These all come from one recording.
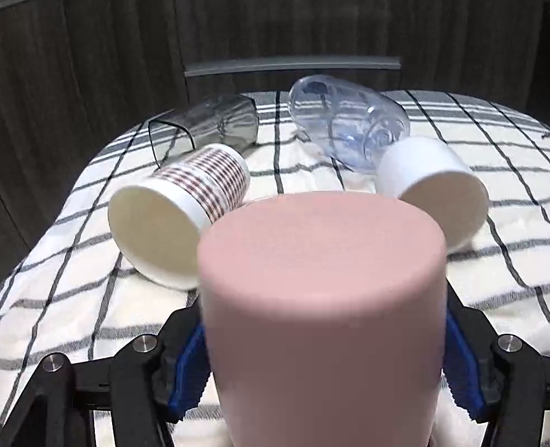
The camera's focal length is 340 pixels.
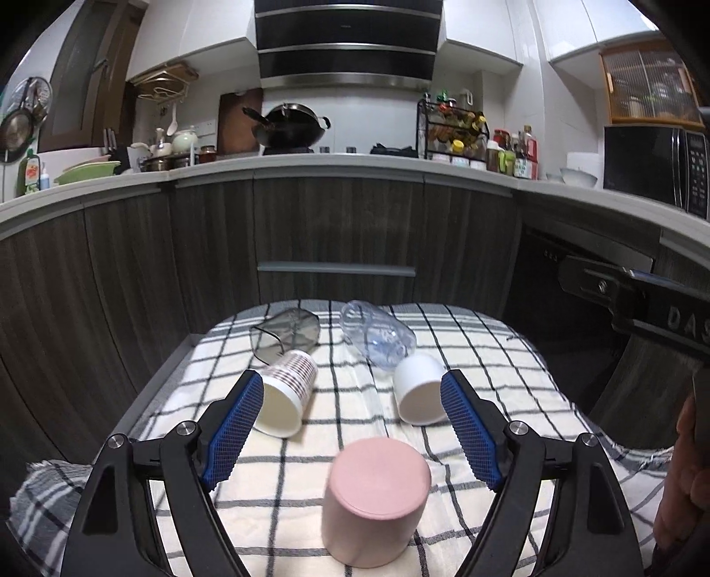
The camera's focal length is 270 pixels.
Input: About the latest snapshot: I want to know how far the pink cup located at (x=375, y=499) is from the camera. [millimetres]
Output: It's roughly 111mm from the lens.
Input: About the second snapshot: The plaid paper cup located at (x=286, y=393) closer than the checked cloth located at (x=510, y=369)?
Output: Yep
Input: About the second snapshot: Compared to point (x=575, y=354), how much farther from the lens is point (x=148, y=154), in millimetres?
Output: Looks like 503mm.
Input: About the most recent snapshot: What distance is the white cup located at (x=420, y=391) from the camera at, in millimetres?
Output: Close to 265mm.
